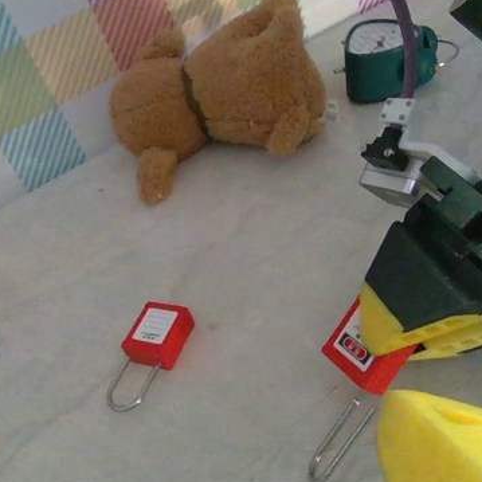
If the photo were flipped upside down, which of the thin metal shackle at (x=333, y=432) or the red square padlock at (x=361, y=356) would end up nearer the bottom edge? the red square padlock
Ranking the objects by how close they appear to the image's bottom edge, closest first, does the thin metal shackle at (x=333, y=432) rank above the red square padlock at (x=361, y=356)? yes
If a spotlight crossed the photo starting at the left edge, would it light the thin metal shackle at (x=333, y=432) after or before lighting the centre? after
